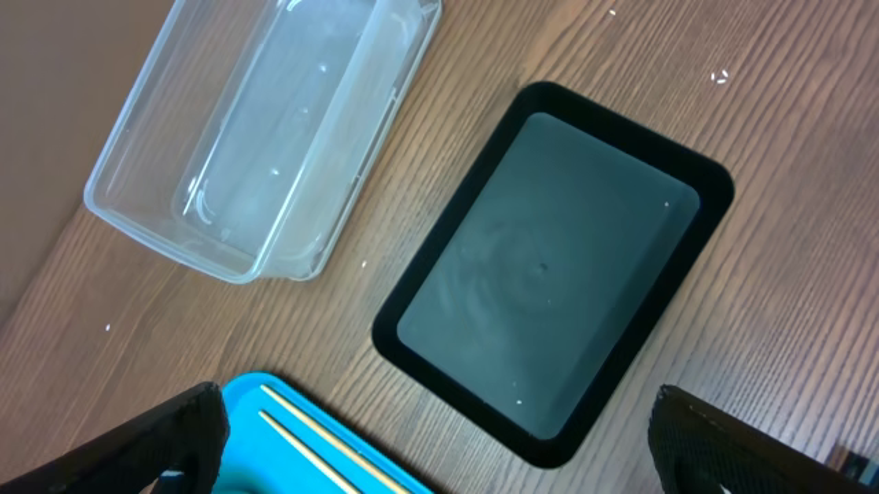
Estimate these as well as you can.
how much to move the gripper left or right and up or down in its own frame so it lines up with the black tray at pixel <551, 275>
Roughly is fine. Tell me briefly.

Move 0.10 metres right and 0.11 metres down.

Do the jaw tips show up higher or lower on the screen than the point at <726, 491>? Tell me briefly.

The jaw tips are higher in the shot.

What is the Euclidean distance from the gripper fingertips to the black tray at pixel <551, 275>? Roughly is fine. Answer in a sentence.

The straight-line distance between the gripper tips and the black tray at pixel <551, 275> is 0.31 metres.

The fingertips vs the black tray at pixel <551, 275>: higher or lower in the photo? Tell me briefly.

The fingertips are lower in the photo.

